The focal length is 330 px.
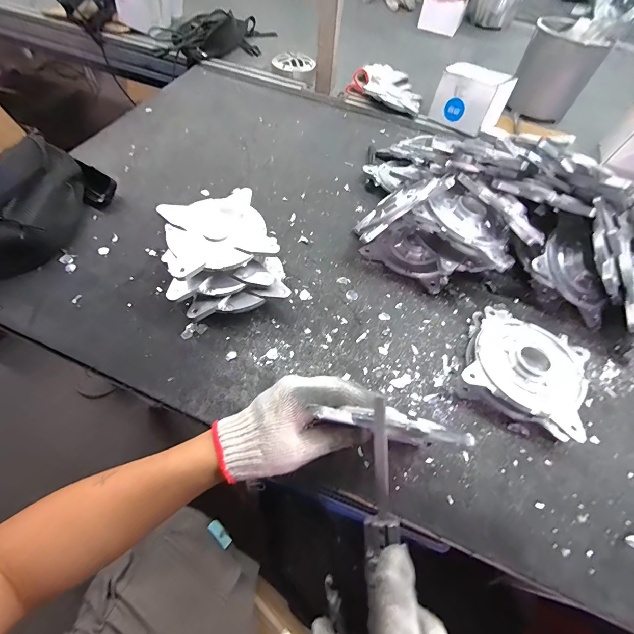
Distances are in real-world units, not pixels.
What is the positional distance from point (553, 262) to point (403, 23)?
3.502 feet

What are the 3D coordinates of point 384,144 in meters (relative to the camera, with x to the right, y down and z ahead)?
(0.150, -0.383, 0.729)

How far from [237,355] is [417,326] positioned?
270 millimetres

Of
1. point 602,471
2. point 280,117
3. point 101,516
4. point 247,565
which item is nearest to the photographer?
point 101,516

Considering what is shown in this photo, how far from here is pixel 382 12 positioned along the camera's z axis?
3.612 ft

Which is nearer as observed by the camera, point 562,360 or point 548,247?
point 562,360

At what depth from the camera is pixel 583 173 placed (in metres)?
0.468

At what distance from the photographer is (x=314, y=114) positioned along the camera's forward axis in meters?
0.765

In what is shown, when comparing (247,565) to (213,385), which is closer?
(213,385)

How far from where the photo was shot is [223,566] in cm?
46.2

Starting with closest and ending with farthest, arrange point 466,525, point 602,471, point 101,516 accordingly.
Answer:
1. point 101,516
2. point 466,525
3. point 602,471

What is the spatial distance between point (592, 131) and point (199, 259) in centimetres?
140.6

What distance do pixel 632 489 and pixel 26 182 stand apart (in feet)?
3.004

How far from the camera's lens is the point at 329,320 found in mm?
497

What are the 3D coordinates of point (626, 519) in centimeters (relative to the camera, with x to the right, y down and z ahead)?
(35.4, 23.1, 38.6)

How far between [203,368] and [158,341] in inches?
3.05

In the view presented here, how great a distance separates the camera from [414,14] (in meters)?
1.089

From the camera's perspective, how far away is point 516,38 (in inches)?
42.12

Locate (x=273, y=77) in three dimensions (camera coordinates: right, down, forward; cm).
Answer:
(-10.9, -60.5, 82.1)

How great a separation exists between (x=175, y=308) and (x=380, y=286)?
317 mm

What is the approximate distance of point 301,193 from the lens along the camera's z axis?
0.633 metres

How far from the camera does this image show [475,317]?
0.505m

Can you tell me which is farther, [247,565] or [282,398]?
[247,565]
